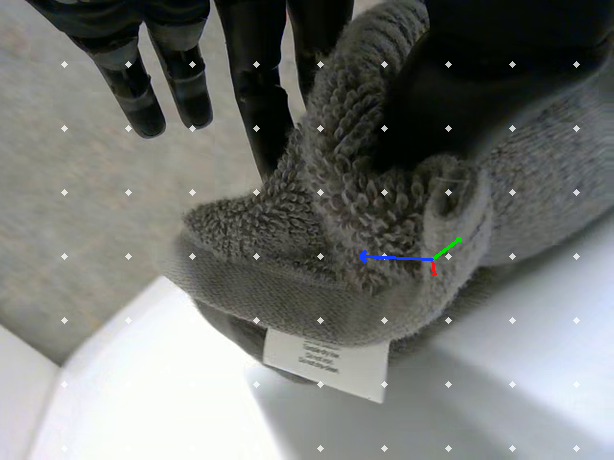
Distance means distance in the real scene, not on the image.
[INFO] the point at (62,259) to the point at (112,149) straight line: 8 inches
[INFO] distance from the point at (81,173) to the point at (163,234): 6 inches
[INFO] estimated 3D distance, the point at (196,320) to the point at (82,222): 13 inches
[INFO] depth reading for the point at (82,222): 25 inches
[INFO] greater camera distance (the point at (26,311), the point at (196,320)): The point at (26,311)
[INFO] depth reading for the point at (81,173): 24 inches
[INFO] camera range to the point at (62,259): 24 inches
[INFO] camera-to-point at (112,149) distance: 25 inches
